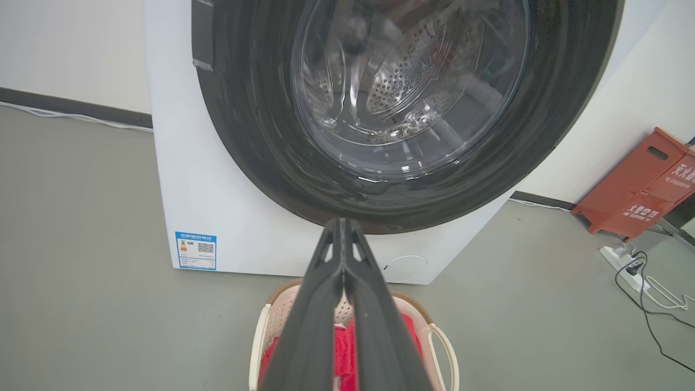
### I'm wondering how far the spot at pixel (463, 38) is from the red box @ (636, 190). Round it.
112 centimetres

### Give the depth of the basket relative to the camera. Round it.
43 centimetres

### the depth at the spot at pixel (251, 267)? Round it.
51 centimetres

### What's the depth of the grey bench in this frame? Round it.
I can't answer that: there isn't a grey bench in the photo.

